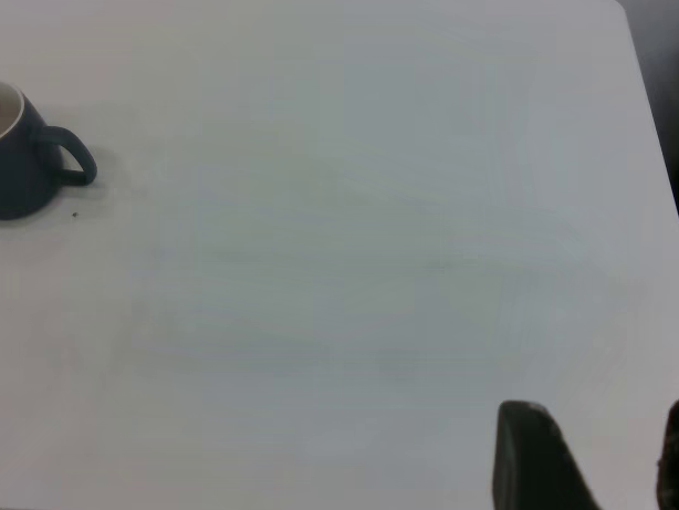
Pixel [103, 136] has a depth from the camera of 62.3cm.
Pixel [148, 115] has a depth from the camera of 63.7cm.
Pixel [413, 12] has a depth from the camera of 72.1cm.
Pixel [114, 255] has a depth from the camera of 55.3cm.
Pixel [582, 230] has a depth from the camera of 56.8cm.
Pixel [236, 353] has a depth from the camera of 50.5cm.
